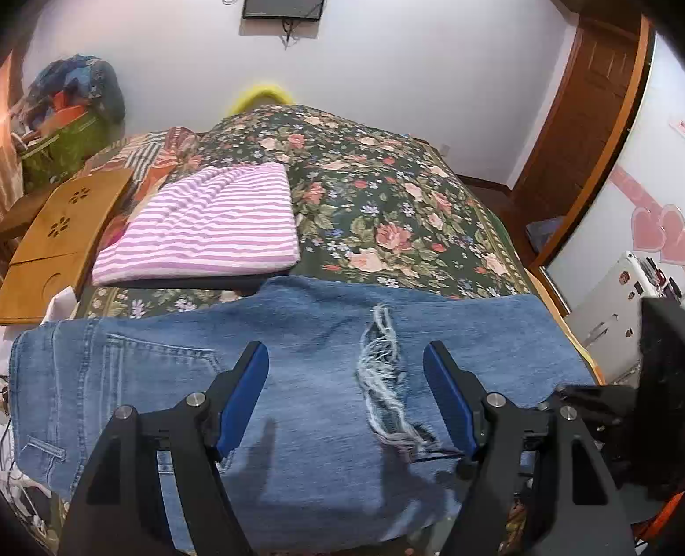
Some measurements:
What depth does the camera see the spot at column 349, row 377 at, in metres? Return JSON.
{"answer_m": 0.196}
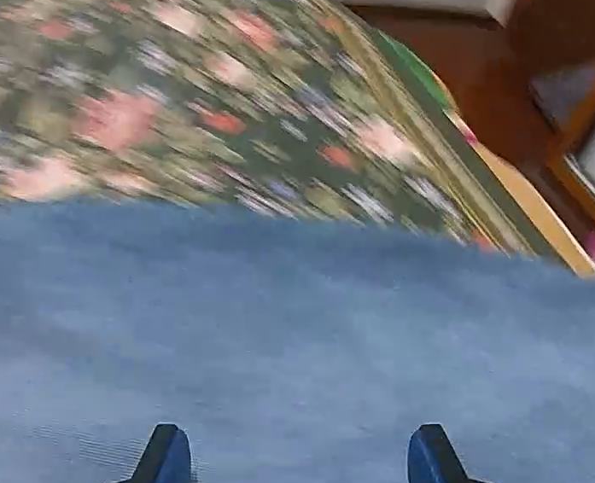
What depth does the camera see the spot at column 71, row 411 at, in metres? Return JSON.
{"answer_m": 0.141}
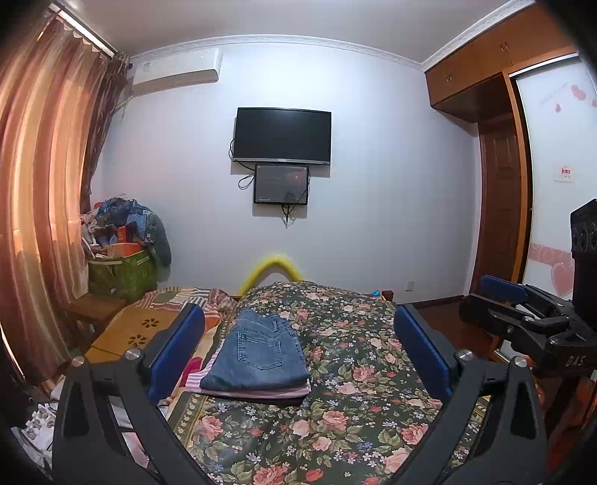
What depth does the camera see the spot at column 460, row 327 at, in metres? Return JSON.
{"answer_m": 1.567}
